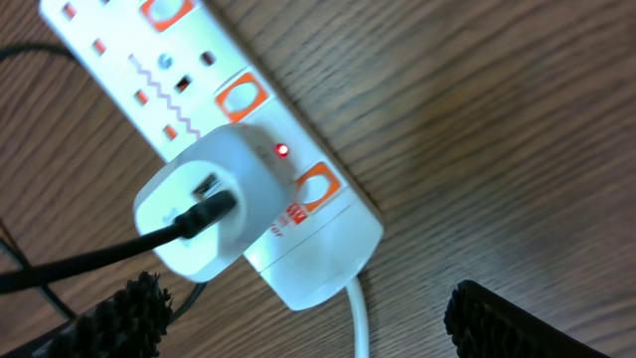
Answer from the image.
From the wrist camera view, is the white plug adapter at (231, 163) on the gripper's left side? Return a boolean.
True
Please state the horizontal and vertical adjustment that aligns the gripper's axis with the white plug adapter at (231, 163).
Left by 3.2 cm, then up by 2.6 cm
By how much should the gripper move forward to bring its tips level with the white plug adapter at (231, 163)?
4.0 cm
